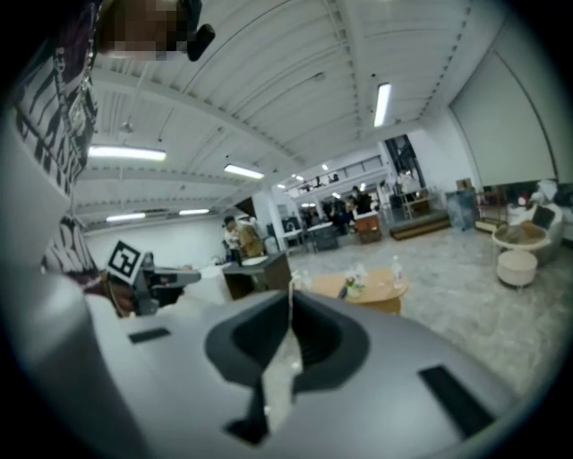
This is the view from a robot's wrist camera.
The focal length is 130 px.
### Between the table @ [380, 290] and the surface at [283, 115], which is nearer the lens? Tell me briefly.
The table @ [380, 290], by the look of it.

### Depth check: which is nearer the camera, the surface at [303, 141] or the surface at [187, 155]? Answer in a sentence.
The surface at [187, 155] is in front.

### Do you think the surface at [182, 256] or the surface at [279, 121] is closer to the camera? Tell me briefly.
The surface at [279, 121], it seems.

### What's the distance from my viewpoint to the surface at [351, 266]? Answer in a sentence.
Its depth is about 233 centimetres.

### Estimate how far from the lens the surface at [216, 298] is. Tell me briefly.
220 centimetres, roughly.

